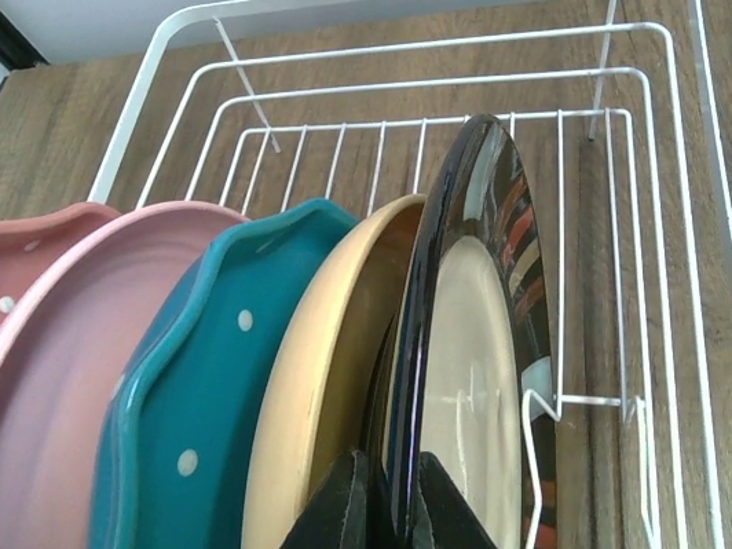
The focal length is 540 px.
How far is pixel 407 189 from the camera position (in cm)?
38.3

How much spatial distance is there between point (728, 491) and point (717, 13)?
336 mm

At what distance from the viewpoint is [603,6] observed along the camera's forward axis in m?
0.42

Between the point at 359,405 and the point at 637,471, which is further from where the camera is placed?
the point at 637,471

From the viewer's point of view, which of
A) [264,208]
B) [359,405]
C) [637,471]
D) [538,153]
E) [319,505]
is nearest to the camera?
[319,505]

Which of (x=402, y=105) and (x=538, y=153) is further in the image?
(x=402, y=105)

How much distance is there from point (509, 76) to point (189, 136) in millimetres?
269

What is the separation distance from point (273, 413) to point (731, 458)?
0.828ft

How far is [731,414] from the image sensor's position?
0.26 metres

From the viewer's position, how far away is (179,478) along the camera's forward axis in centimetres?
14.6

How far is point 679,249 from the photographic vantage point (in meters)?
0.31

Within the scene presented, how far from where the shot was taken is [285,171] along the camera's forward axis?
42.1 cm

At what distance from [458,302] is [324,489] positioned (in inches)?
4.34

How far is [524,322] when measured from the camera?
0.731 ft

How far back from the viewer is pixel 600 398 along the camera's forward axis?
0.909ft

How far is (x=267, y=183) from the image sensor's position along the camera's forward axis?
0.42 metres

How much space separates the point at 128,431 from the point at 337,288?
55 millimetres

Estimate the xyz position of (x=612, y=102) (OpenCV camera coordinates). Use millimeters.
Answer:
(172, -120, 371)

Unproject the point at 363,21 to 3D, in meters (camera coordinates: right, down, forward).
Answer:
(-0.002, -0.227, 0.489)

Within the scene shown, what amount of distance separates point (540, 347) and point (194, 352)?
0.15 metres

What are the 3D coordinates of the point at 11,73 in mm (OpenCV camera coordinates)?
(-381, -216, 592)

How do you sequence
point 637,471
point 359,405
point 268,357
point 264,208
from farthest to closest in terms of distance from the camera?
point 264,208, point 637,471, point 268,357, point 359,405

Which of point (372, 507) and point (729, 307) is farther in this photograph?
point (729, 307)
